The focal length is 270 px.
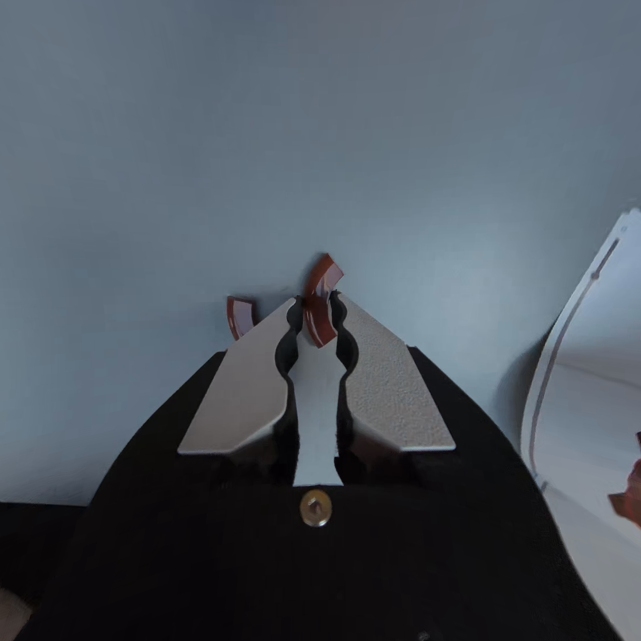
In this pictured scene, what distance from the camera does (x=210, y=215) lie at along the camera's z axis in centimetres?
15.1

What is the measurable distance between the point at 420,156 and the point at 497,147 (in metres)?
0.043

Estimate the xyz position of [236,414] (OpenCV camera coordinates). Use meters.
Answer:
(-0.022, 0.025, 0.072)

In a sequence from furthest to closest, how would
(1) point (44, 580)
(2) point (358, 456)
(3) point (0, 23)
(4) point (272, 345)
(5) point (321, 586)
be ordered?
(1) point (44, 580)
(3) point (0, 23)
(4) point (272, 345)
(2) point (358, 456)
(5) point (321, 586)

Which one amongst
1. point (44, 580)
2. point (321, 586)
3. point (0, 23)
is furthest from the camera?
point (44, 580)

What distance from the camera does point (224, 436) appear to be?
0.067m

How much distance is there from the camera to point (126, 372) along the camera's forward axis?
16.5 centimetres

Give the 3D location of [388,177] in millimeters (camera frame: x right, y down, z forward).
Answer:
(38, -79, 150)

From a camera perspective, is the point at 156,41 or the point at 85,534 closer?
the point at 85,534

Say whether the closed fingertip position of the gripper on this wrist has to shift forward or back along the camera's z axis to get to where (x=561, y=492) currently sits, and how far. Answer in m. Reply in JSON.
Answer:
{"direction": "forward", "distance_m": 0.021}

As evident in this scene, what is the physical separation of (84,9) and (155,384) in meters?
0.195

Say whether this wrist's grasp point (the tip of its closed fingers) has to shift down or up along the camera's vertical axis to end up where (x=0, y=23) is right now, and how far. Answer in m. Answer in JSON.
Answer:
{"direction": "up", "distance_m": 0.132}

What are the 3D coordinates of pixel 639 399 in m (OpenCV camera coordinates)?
(0.161, 0.040, 0.135)

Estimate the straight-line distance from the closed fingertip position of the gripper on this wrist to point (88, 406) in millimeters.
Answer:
159

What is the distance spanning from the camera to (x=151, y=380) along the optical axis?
0.166 metres

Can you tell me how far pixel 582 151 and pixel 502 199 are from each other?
0.159ft

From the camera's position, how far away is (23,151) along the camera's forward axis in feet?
0.466

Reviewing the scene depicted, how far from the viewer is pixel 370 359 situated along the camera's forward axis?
9.1 centimetres

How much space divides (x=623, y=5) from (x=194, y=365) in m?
0.299

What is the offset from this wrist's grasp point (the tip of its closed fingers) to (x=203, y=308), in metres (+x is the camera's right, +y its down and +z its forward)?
(-0.068, 0.006, 0.007)

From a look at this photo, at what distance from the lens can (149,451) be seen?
64 mm

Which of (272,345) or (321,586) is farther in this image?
(272,345)

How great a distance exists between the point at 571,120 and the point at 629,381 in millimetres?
144

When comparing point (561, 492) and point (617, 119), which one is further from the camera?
point (561, 492)

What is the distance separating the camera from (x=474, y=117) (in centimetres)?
14.5

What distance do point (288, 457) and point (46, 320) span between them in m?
0.167

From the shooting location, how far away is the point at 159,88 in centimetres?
13.9
